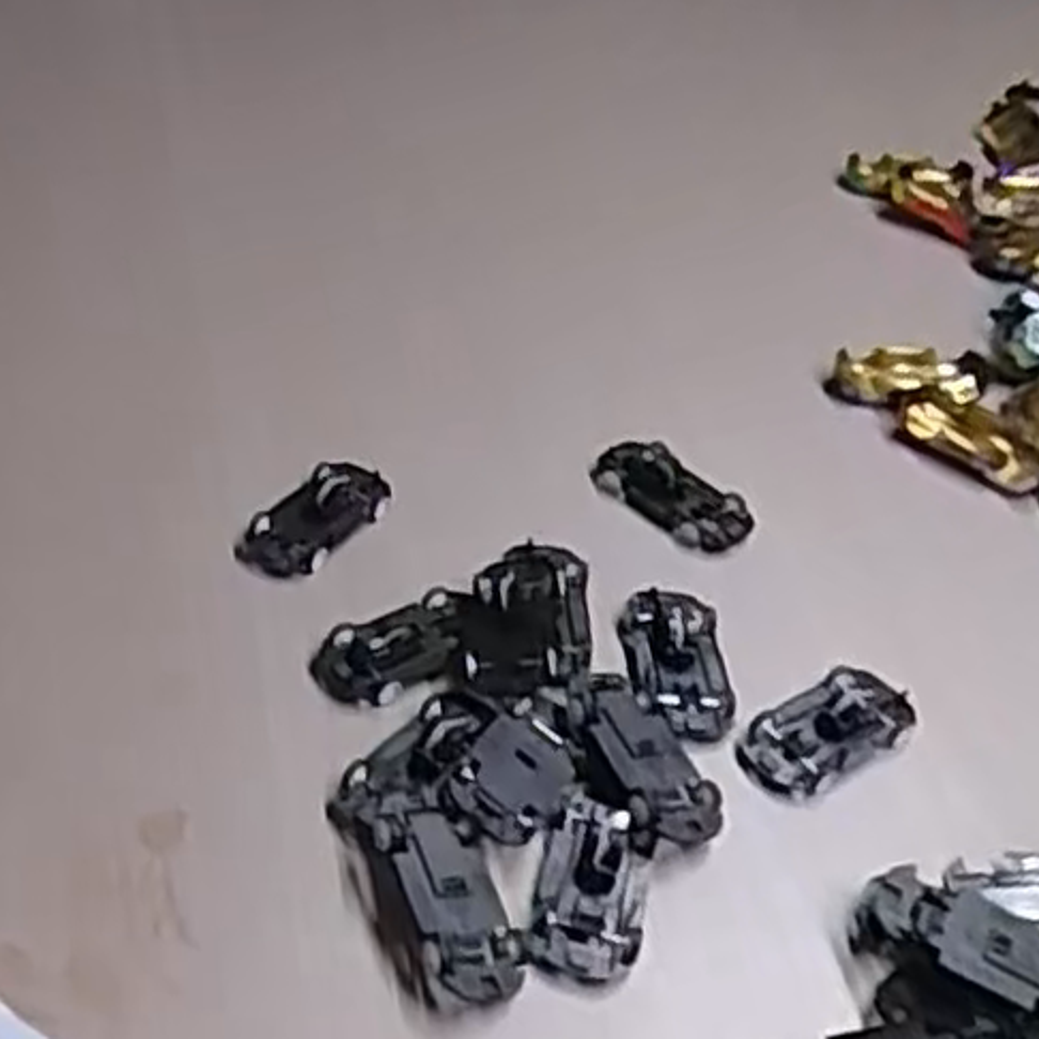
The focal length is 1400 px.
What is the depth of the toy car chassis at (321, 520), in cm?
52.7
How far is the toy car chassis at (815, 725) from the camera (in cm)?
46.6
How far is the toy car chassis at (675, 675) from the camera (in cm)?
48.4
